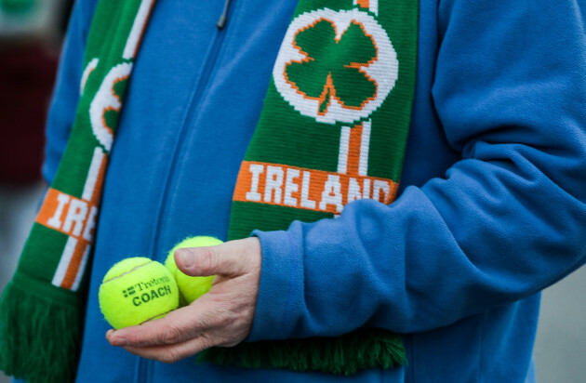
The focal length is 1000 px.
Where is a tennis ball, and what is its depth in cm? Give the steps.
Location: (137, 292)
Edge pixels: (99, 304), (174, 281)
Span in pixels = √((174 - 99)² + (304 - 281)²) = 78 px
Actual span ≈ 6.5 cm
Distance from the camera = focal length · actual span / span in pixels = 1000 · 6.5 / 78 = 83.3 cm
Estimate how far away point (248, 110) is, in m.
0.883
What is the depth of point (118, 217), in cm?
92.8
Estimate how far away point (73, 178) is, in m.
0.964
